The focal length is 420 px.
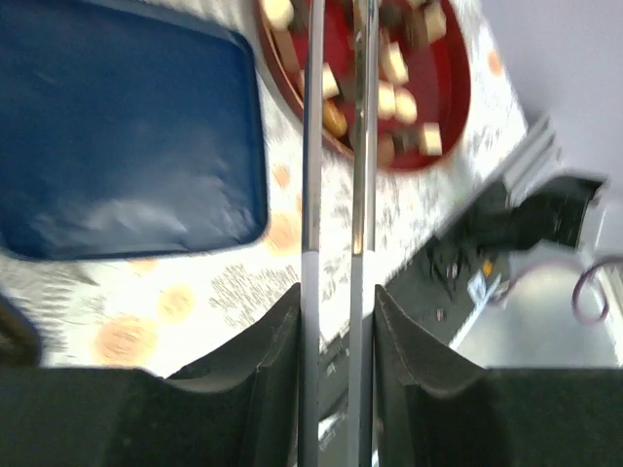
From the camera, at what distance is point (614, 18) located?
557 millimetres

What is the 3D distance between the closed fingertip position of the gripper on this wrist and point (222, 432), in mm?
99

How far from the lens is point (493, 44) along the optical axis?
0.630 meters

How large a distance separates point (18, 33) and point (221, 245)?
0.620ft

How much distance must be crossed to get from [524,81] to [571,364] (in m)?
0.486

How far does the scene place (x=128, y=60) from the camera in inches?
12.49

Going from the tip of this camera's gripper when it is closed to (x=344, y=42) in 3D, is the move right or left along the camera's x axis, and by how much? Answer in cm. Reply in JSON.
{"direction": "right", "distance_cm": 2.4}

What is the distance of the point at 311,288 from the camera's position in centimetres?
11.9

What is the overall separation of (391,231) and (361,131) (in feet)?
1.127

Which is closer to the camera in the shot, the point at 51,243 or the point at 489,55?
the point at 51,243

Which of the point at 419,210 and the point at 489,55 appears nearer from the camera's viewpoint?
the point at 419,210

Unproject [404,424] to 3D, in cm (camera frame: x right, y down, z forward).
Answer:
(1.4, 2.8, 6.0)

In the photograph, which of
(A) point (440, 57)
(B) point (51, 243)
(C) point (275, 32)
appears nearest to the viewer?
(B) point (51, 243)

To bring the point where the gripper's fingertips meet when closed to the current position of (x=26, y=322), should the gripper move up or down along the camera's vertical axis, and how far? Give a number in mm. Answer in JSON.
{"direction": "down", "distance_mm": 26}

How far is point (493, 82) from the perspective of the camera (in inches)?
24.33

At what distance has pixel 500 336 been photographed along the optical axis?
55.0 centimetres

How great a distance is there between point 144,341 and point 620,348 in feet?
2.967

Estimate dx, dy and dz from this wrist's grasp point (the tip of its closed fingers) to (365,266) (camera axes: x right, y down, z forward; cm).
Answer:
(0.5, -1.1, -3.3)

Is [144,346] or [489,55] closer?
[144,346]

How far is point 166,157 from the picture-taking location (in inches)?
12.84

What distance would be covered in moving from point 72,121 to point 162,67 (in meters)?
0.079

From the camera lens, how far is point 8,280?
0.863ft

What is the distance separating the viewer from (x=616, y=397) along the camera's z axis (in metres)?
0.031

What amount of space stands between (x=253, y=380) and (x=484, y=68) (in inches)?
26.03

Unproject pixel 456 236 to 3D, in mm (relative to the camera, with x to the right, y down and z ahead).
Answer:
(181, 4, 511)

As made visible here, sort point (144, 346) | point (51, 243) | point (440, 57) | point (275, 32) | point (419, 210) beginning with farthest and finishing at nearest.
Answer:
point (440, 57) → point (419, 210) → point (275, 32) → point (144, 346) → point (51, 243)

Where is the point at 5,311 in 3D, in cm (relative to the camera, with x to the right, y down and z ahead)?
(-15.6, 4.0, 22.4)
